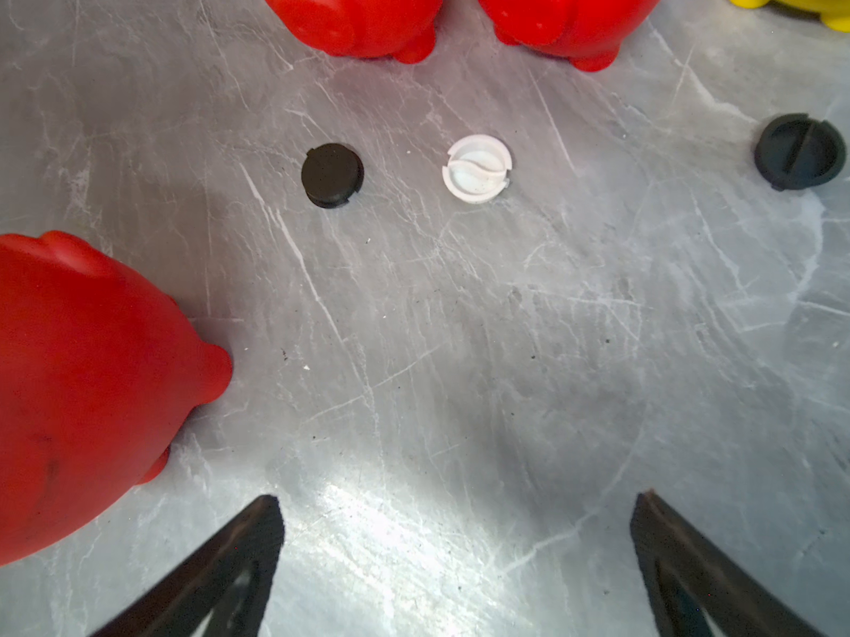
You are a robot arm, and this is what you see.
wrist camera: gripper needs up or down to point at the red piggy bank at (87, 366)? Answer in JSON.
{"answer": "up"}
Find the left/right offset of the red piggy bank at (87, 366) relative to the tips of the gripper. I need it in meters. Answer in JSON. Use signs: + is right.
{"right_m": -0.127}
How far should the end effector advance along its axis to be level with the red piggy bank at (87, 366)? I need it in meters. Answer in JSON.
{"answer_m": 0.037}
